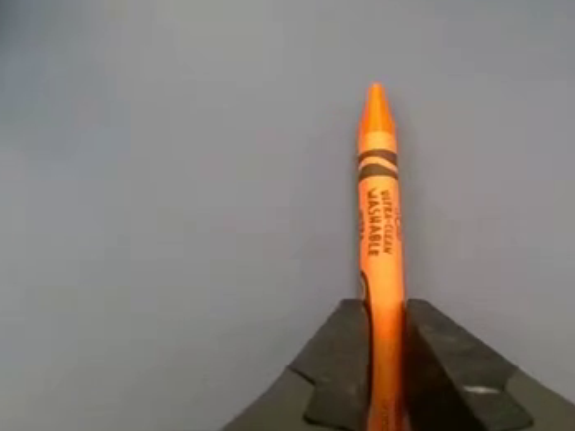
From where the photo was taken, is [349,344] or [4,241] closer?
[349,344]

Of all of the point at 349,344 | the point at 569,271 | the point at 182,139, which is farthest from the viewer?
the point at 182,139

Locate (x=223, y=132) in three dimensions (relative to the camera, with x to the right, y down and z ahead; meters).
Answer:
(-0.014, -0.019, 0.127)

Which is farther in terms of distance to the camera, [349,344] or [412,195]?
[412,195]

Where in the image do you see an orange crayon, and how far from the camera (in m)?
(377, 190), 0.109 m

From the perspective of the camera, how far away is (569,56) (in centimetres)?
12.5

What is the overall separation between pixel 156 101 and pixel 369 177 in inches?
2.20

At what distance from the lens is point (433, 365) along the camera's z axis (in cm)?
7.3

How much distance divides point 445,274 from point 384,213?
0.02m

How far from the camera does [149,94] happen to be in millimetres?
133

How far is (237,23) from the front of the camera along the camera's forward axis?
0.14m

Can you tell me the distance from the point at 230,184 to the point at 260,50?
0.119ft

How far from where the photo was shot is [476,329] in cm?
10.5

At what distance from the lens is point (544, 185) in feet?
0.38

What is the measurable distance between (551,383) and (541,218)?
35 millimetres

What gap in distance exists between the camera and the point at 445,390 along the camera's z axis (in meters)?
0.07

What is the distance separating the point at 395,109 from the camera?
4.91 inches

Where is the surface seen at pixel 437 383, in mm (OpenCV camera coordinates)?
(21, 23, 71)
